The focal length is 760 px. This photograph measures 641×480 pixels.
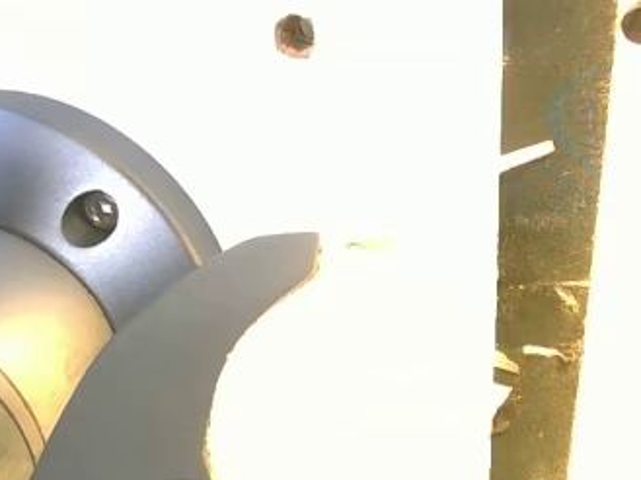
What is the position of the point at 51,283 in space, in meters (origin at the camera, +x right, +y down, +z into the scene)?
(-0.060, 0.010, 0.170)

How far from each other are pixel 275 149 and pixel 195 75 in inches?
0.91

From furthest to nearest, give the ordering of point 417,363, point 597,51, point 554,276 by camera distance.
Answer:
point 417,363
point 554,276
point 597,51

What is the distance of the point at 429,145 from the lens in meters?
0.160

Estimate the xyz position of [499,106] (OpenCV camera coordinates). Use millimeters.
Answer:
(35, -26, 151)

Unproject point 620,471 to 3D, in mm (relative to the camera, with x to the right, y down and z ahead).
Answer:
(75, 58, 184)

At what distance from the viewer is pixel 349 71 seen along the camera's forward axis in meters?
0.158

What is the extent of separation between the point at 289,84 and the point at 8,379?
8.3 cm

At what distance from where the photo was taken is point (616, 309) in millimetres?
164

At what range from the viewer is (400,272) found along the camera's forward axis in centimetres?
17.6

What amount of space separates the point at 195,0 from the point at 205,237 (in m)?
0.053

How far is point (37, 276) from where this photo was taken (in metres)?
0.170

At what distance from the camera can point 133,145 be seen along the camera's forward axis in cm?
18.1

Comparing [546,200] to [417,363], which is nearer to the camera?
[546,200]

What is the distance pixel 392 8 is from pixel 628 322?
8.3 centimetres

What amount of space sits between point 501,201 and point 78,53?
0.099 meters

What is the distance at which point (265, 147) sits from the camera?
17.2cm

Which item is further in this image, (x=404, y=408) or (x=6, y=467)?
(x=404, y=408)

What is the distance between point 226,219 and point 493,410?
0.267ft

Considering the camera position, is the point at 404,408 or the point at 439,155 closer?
the point at 439,155

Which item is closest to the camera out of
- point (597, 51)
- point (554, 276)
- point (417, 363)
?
point (597, 51)

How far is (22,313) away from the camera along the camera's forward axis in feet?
0.528

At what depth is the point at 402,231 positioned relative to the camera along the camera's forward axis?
0.562 feet
